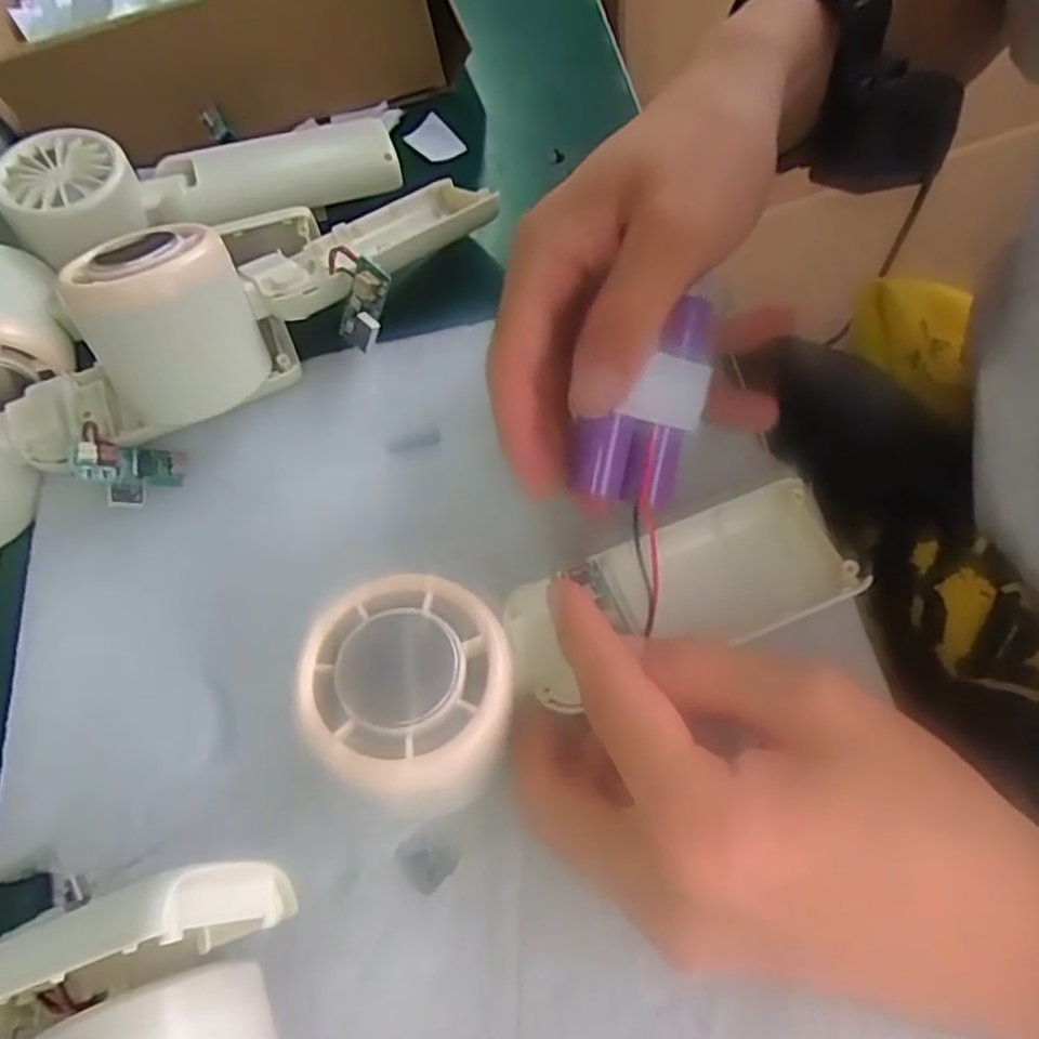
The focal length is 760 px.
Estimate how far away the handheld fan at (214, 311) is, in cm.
29.3
